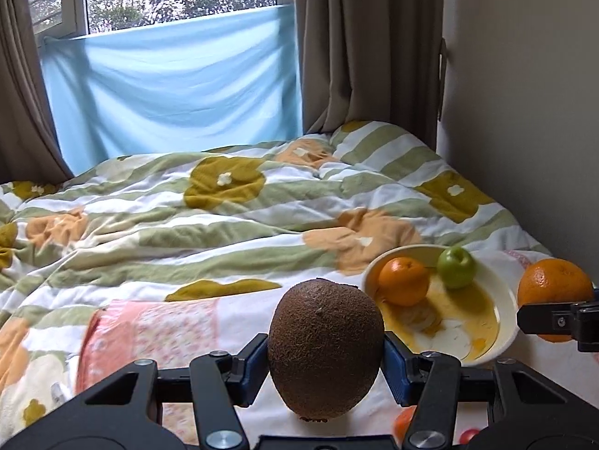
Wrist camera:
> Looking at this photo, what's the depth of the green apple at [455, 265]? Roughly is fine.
408 mm, roughly.
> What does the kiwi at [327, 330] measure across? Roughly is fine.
Something like 45 mm.
